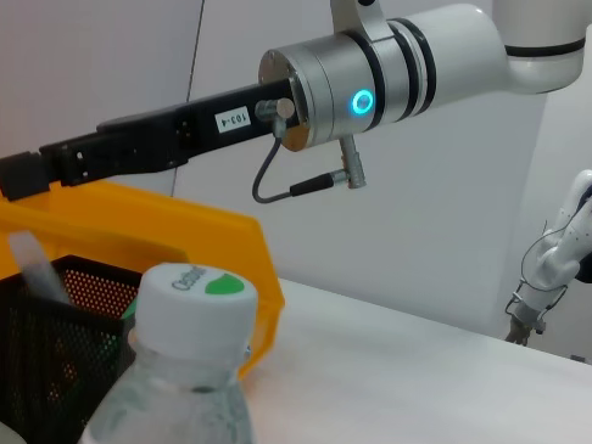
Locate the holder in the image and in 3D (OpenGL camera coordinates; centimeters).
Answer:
(48, 365), at (-12.0, -6.9, -36.2)

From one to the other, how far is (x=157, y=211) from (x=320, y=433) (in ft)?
0.667

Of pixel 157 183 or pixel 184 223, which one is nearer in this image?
pixel 184 223

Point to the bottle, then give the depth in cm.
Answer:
(174,426), 18.9 cm

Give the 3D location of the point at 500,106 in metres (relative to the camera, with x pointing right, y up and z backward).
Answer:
(0.209, 0.119, -0.761)

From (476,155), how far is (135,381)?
632mm

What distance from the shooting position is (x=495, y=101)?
29.99 inches

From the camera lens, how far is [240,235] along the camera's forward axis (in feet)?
1.810

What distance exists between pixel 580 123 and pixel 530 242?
38.5 cm

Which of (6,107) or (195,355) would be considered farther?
(6,107)

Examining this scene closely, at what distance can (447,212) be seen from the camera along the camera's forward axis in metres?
0.790

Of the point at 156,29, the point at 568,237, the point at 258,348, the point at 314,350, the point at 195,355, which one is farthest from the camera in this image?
the point at 568,237

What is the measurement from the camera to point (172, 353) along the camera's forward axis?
0.187m

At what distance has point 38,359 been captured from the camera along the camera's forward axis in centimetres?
36.2

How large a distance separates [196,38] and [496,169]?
0.361 metres

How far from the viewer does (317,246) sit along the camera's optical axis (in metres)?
0.832

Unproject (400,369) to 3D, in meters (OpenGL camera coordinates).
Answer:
(0.087, -0.123, -0.625)

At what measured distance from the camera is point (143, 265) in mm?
444

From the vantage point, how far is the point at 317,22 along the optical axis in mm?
799
